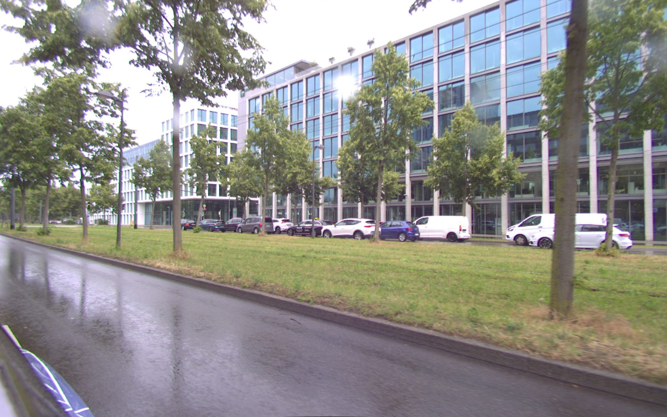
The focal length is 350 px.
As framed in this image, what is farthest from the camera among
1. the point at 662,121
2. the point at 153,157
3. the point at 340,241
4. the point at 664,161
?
the point at 153,157

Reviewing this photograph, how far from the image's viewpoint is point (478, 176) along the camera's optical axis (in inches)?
1041

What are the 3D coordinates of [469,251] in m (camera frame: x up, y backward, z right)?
(-1.87, -14.99, 6.09)

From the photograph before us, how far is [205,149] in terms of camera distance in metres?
31.7

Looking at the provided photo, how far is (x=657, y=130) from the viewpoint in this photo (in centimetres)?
1304

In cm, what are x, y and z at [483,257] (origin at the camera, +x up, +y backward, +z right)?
(-180, -1278, 572)

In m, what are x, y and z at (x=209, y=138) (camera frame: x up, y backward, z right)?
(6.30, -32.60, -11.17)

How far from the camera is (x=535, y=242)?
1875 centimetres

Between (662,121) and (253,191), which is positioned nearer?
(662,121)

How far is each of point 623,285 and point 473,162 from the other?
21105 mm

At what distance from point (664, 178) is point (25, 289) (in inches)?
1655

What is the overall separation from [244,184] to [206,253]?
113 feet

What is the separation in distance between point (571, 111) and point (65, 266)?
13.6 metres

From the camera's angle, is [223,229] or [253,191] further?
[253,191]

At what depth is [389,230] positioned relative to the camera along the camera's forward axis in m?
22.1

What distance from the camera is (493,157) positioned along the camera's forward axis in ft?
85.4

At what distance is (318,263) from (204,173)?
79.2 feet

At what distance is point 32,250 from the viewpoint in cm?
1738

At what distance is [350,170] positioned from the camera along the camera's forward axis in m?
32.5

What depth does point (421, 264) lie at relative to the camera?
10.6m

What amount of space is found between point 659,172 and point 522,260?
29667 millimetres

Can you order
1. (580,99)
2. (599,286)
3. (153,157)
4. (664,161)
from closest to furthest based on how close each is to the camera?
(580,99)
(599,286)
(664,161)
(153,157)

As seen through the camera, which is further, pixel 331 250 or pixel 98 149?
pixel 98 149
